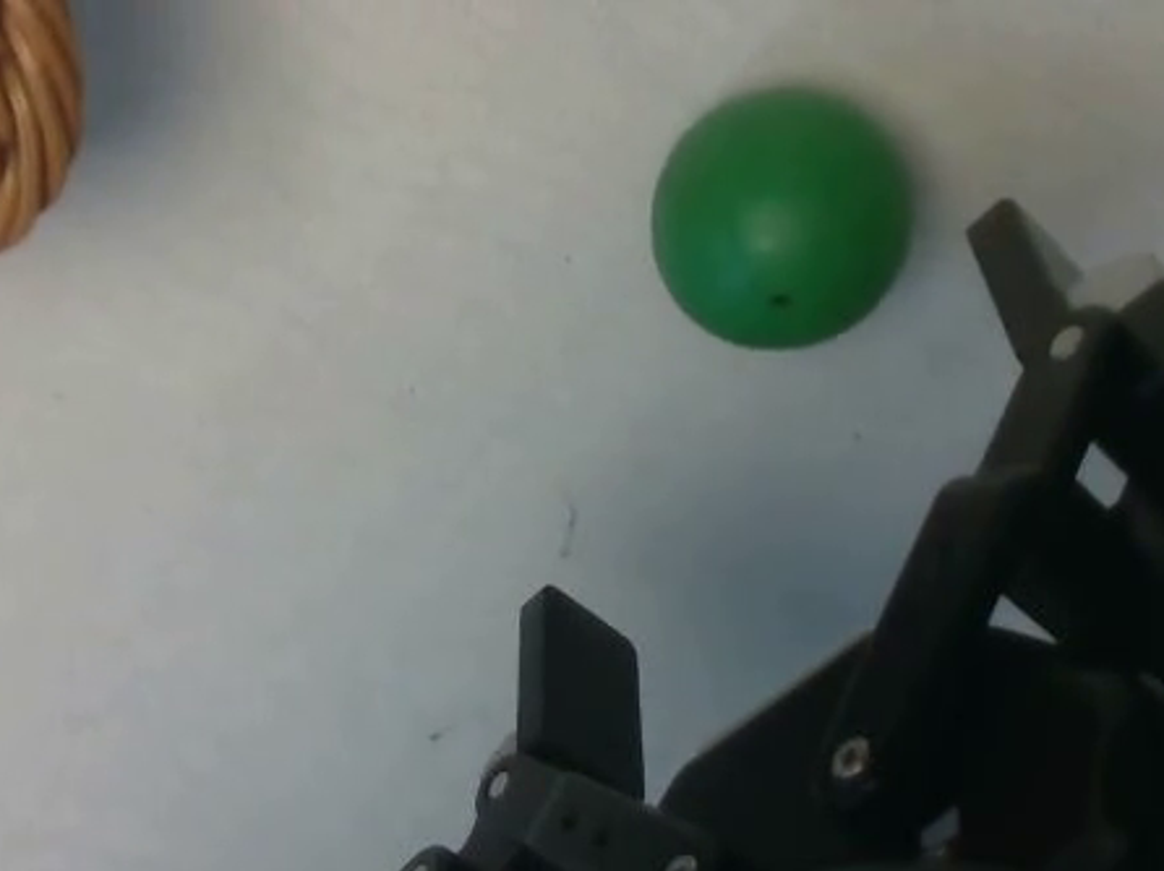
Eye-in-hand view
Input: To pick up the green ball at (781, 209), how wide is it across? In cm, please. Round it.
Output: about 4 centimeters
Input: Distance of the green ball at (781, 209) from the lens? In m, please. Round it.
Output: about 0.26 meters
